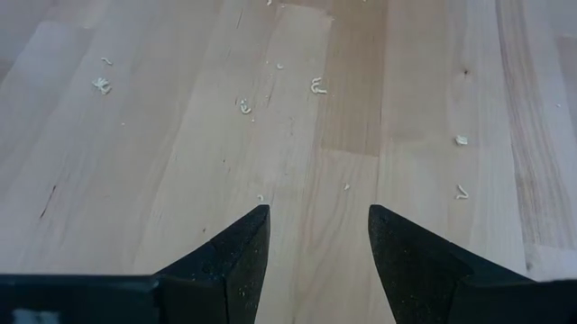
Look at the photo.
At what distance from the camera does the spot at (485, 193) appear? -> 203 mm.
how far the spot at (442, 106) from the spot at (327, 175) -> 108 mm.
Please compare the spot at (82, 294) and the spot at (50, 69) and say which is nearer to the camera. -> The spot at (82, 294).
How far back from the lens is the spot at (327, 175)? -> 203 mm.
